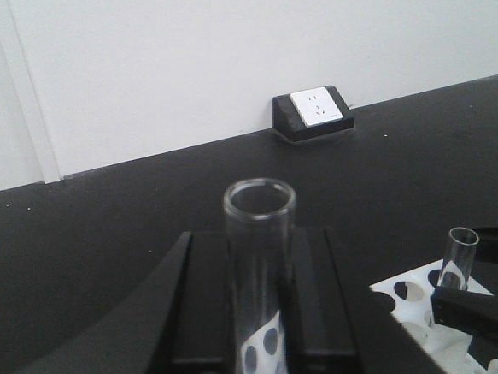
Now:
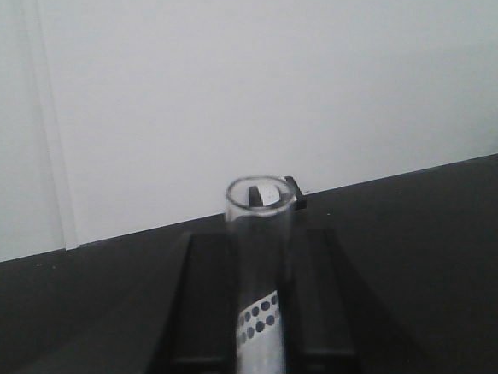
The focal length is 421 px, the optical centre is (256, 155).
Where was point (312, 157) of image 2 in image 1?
[360, 60]
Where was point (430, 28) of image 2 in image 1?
out of view
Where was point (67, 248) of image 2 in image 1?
[47, 181]
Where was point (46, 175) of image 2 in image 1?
[5, 84]
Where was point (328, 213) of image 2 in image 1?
[383, 134]
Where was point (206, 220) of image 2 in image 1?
[225, 143]
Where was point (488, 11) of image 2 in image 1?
out of view
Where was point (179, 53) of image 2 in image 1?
out of view
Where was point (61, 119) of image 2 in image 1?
[15, 0]
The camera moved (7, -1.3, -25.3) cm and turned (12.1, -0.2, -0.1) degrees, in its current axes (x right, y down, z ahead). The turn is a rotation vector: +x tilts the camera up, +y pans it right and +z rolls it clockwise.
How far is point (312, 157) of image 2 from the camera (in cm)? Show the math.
Match in image 1: (360, 60)
Lens distortion: small
Without the rotation = (360, 60) rotated by (-12.1, 0.2, 0.1) degrees = (359, 151)
Disparity in x = 359 - 312 = 47 px
Pixels from centre = 359 - 256 = 103 px
Depth = (focal length * move right - pixels from centre * move ahead) / disparity = (421 * 7 - 103 * (-25.3)) / 47 = (2947 - (-2605.9)) / 47 = 5552.9 / 47 = 118.1 cm
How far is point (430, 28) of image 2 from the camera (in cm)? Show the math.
Match in image 1: out of view, so can't triangulate
Depth: about 125.1 cm
